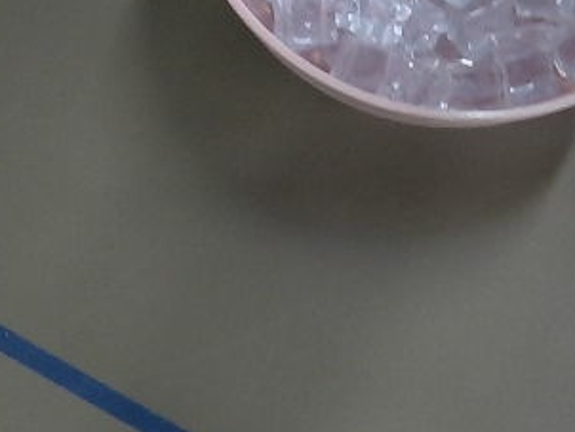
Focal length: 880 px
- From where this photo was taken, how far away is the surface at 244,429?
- 368 millimetres
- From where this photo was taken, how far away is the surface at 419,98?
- 333 millimetres
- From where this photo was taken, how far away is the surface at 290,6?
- 338 millimetres
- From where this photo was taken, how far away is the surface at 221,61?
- 395 millimetres
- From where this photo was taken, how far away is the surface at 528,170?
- 385 millimetres
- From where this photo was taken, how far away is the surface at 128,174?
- 387 millimetres
